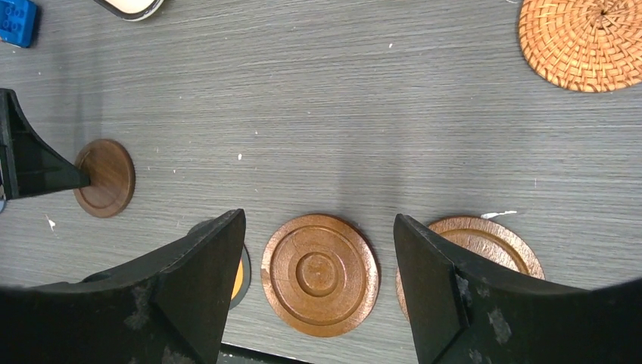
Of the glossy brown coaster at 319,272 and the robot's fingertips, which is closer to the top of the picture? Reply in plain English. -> The robot's fingertips are closer to the top edge than the glossy brown coaster at 319,272.
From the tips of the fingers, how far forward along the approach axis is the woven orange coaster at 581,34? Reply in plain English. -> Still 6.0 inches.
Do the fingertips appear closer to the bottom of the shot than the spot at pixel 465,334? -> No.
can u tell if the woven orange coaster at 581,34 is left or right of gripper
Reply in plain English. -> Pretty sure it's right.
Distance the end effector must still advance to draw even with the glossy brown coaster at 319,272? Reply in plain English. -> Still 1.7 inches.
